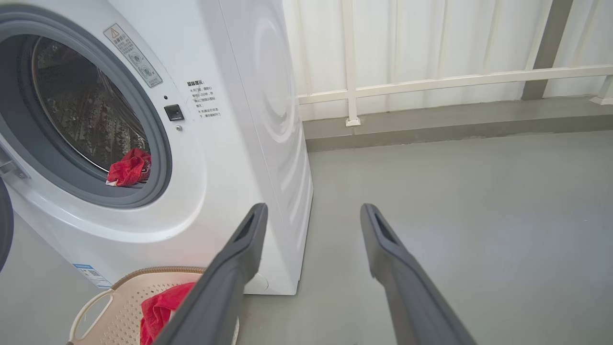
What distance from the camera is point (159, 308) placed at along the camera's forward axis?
1.488 ft

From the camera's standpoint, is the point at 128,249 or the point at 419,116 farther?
the point at 419,116

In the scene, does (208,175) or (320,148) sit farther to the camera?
(320,148)

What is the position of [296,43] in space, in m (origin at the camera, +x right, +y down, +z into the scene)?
(-0.044, -0.733, 1.146)

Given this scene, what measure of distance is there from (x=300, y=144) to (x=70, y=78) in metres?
0.629

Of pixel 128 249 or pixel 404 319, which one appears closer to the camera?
pixel 404 319

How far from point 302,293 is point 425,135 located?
95.9 centimetres

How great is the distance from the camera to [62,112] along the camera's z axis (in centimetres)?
53.5

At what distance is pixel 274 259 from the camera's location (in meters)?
0.498

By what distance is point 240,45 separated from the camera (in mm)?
336

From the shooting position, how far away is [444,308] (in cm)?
6.0

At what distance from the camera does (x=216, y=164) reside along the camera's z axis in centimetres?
36.6

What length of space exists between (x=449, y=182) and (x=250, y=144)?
81.8cm

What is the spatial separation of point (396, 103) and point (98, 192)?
54.23 inches

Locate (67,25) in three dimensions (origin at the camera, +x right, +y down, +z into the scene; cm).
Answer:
(-31.1, -21.9, 28.7)

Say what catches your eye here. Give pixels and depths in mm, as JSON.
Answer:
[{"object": "white railing", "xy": [430, 82], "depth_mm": 1149}]

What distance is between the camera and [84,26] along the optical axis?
287 millimetres

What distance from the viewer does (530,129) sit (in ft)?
3.406
